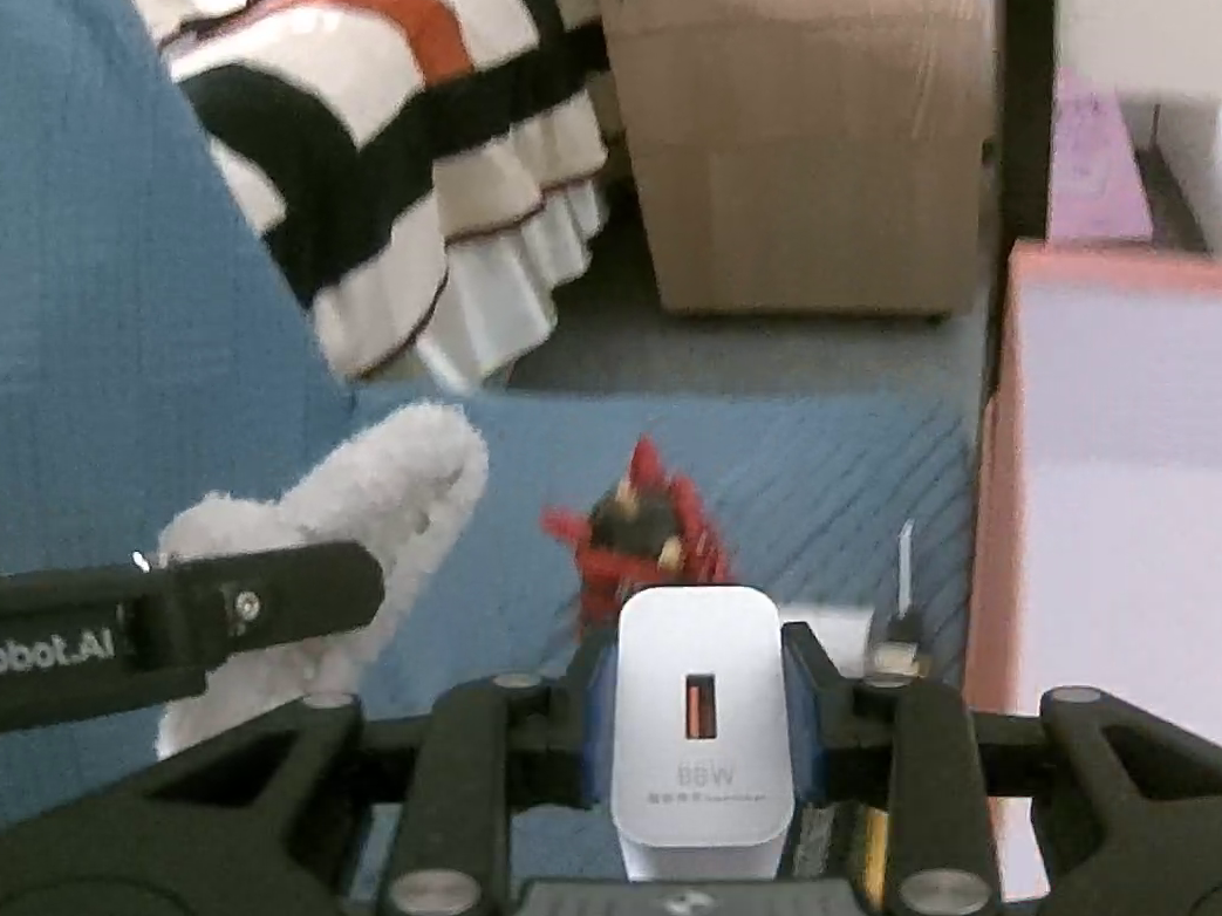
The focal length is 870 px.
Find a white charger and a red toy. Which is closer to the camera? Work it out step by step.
White charger: at (701, 702), depth ~ 12.7 cm
Red toy: at (649, 532), depth ~ 31.5 cm
Depths: 12.7 < 31.5
Closer: white charger
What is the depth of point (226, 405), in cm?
43.3
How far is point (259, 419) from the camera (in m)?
0.456
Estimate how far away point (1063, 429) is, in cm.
39.5
